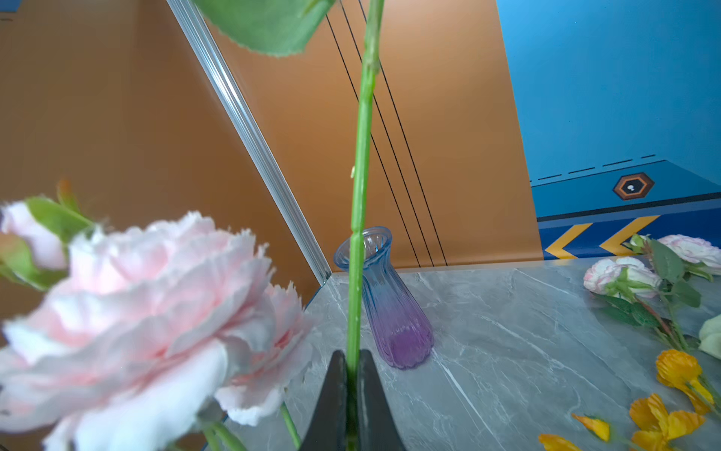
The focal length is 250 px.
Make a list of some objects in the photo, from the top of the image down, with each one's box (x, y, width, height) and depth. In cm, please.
blue purple glass vase: [334, 227, 100, 142], 42.0 cm
white flower: [584, 257, 77, 41], 37.5 cm
orange flower: [572, 414, 38, 28], 21.7 cm

